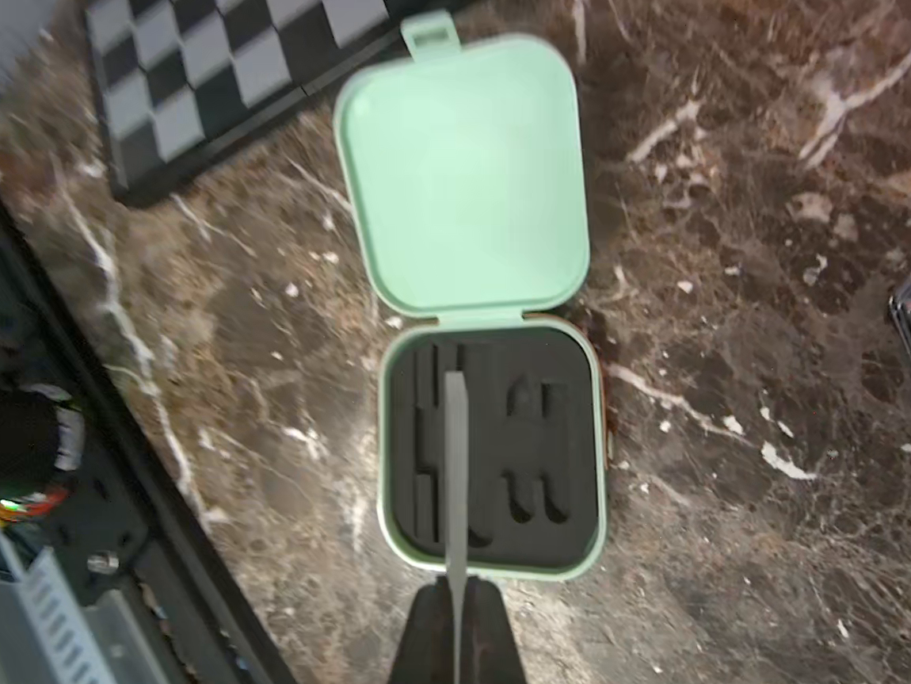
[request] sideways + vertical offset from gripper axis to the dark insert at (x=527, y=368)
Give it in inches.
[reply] 1.4in to the right, 1.9in down
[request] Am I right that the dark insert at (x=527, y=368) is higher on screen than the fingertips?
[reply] yes
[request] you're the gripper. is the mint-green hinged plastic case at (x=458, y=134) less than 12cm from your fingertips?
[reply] no
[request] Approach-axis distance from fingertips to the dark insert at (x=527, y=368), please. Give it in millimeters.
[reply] about 149mm
